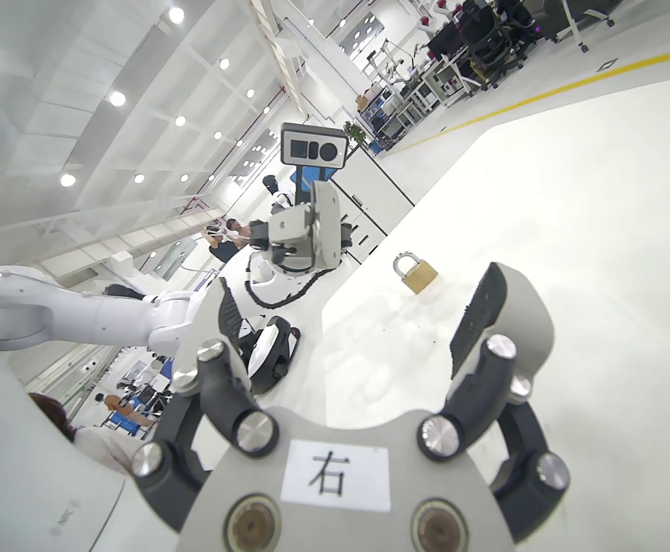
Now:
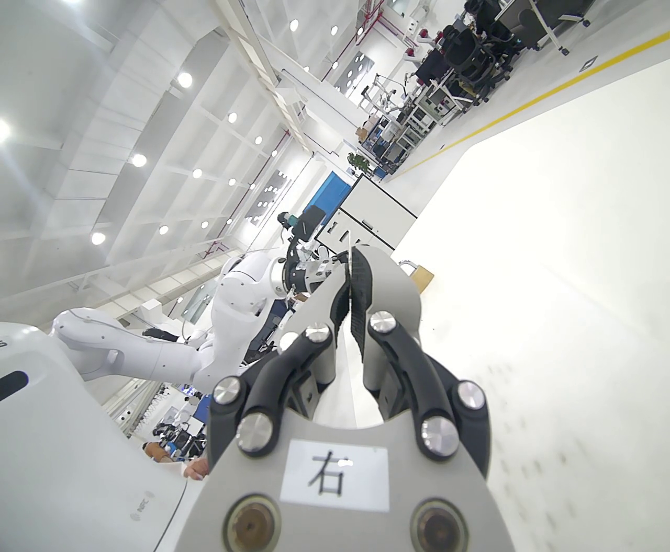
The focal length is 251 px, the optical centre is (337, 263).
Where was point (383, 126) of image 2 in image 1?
[385, 98]
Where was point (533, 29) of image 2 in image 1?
[555, 18]
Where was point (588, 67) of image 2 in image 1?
[605, 68]
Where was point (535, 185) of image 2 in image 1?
[582, 183]
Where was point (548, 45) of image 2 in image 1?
[567, 38]
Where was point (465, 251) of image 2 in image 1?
[481, 251]
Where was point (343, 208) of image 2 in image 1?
[333, 179]
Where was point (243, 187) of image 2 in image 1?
[229, 142]
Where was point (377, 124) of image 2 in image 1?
[379, 94]
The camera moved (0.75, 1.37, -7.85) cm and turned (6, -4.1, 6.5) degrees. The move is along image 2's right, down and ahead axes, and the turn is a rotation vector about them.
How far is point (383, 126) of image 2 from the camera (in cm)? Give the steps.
Match in image 1: (385, 98)
Lens distortion: small
With the camera's turn undone = (385, 98) rotated by (-6, 4.1, -6.5) degrees = (384, 126)
Disparity in x = 384 − 383 = 1 px, too small to triangulate
Depth by eye ≈ 558.9 cm
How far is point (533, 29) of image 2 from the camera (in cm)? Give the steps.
Match in image 1: (555, 18)
Lens distortion: too large to triangulate
Depth by eye ≈ 264.9 cm
